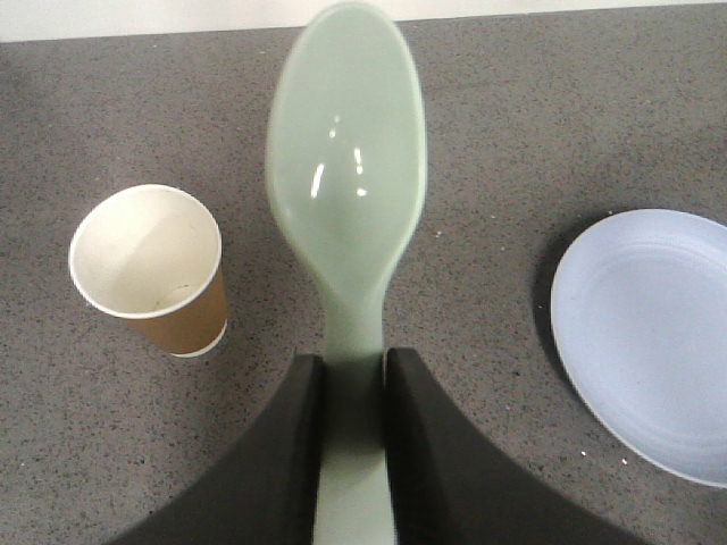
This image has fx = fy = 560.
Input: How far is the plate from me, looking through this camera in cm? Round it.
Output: 46 centimetres
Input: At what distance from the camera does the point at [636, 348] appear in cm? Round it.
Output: 45 centimetres
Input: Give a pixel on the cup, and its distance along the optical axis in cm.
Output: [153, 269], 42 centimetres
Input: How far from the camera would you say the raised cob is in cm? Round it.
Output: I can't spot any raised cob.
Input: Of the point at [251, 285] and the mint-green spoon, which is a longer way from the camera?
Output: the point at [251, 285]
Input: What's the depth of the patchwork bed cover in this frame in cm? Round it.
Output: I don't see a patchwork bed cover.
